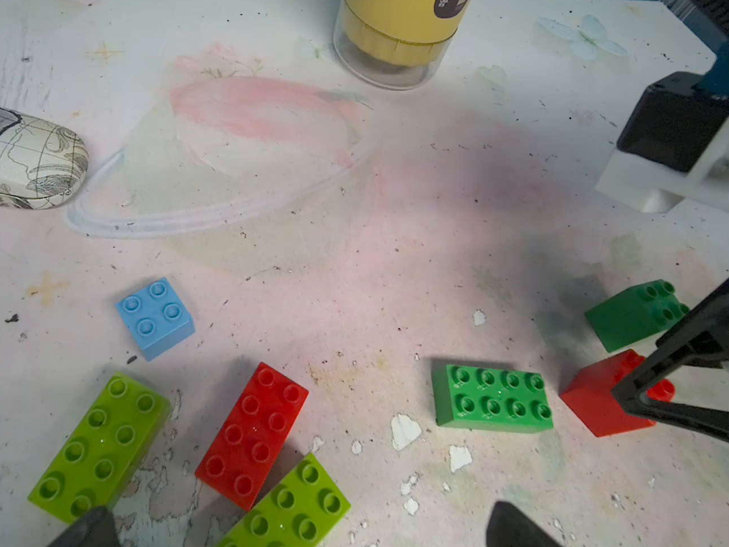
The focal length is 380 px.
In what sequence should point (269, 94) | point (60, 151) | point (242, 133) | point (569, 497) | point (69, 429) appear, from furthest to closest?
1. point (269, 94)
2. point (242, 133)
3. point (569, 497)
4. point (60, 151)
5. point (69, 429)

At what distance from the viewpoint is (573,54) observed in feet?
1.717

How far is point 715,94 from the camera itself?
175 millimetres

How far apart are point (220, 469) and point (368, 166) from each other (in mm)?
244

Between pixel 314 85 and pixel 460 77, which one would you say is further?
pixel 460 77

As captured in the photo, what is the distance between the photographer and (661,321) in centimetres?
27.0

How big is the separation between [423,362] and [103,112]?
300mm

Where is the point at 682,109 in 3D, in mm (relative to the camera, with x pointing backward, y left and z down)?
(-175, -120, -59)

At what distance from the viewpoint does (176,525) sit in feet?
0.566

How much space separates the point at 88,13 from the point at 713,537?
0.604m

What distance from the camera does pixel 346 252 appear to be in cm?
28.2

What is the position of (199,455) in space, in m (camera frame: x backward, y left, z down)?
(-0.190, 0.090, 0.092)

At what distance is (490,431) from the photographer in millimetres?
251

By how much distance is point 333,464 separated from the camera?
0.692 ft

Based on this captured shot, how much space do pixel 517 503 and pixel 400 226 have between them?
18.6 centimetres

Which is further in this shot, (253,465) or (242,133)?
(242,133)

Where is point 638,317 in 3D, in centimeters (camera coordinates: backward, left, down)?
(-27.7, -17.1, 2.7)

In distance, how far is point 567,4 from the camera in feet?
1.942

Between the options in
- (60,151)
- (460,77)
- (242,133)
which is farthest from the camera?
(460,77)

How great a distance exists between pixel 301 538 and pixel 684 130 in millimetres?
226

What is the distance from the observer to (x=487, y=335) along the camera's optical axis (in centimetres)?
28.4

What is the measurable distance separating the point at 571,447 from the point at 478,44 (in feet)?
1.338
